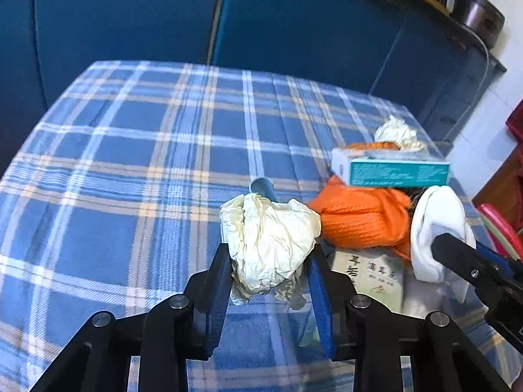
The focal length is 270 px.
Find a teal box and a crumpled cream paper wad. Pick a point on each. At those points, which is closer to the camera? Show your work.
Teal box: pixel (392, 170), depth ≈ 17.5 cm
Crumpled cream paper wad: pixel (268, 243), depth ≈ 10.5 cm
Comparison: 10.5 < 17.5
Closer to the camera: crumpled cream paper wad
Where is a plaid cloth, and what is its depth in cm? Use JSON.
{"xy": [128, 168], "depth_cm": 19.8}
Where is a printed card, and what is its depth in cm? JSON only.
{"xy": [369, 275], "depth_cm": 15.6}
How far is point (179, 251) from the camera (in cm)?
16.4
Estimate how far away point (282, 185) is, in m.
0.229
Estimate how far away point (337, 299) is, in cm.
7.7
